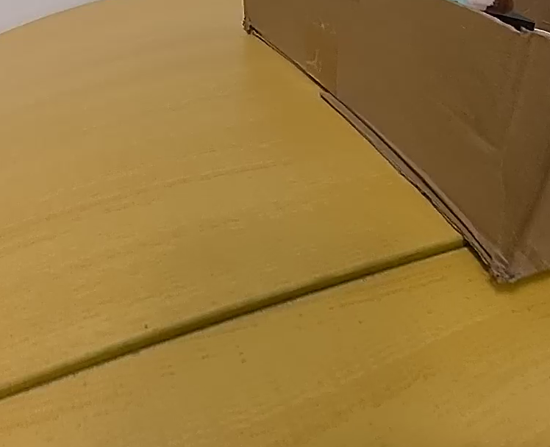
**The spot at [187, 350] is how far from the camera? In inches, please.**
~5.7 in.

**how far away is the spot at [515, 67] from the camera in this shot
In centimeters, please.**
~12.3 cm.

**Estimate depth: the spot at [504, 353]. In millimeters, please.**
~140 mm.

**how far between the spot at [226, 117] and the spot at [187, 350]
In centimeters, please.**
~16.7 cm.

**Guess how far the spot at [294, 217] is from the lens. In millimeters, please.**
~195 mm.

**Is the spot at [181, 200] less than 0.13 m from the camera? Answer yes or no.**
No.

